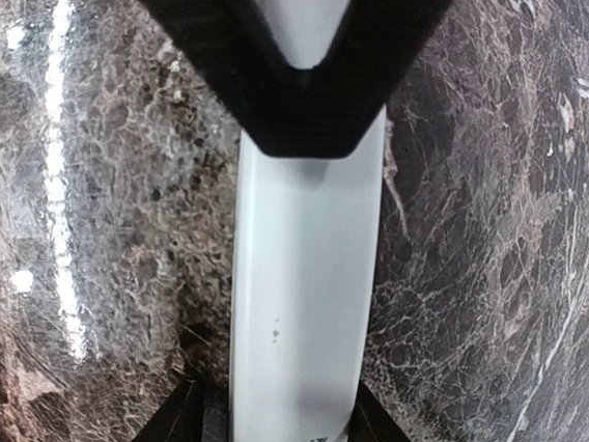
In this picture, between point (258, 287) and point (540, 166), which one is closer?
point (258, 287)

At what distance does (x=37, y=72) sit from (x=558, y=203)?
189 mm

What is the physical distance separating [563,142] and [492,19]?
0.060 metres

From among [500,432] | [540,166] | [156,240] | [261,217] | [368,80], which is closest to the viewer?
[368,80]

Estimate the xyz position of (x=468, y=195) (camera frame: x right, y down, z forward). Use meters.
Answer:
(0.057, -0.008, 0.108)

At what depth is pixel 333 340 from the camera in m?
0.072

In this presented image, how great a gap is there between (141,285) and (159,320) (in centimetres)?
1.1

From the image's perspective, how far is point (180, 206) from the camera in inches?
3.40

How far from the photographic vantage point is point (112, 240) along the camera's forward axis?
0.083 m

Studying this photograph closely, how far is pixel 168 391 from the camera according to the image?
0.304ft

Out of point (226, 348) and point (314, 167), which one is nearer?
point (314, 167)

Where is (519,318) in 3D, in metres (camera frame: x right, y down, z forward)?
(0.094, 0.040, 0.125)

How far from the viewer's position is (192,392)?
8.3cm

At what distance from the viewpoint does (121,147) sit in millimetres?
80

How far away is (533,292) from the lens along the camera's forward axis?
0.125 meters

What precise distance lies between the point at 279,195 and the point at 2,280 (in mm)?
83

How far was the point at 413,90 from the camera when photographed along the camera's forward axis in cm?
9.8

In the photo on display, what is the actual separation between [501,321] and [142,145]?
0.140 m

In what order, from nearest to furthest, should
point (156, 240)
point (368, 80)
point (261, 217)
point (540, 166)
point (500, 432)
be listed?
point (368, 80) < point (261, 217) < point (156, 240) < point (540, 166) < point (500, 432)

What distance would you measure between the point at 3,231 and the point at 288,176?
80mm

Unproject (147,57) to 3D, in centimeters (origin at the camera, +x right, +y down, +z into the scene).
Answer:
(-3.7, -4.2, 7.8)

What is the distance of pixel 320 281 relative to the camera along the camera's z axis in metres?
0.069

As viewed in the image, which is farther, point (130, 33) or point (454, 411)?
point (454, 411)
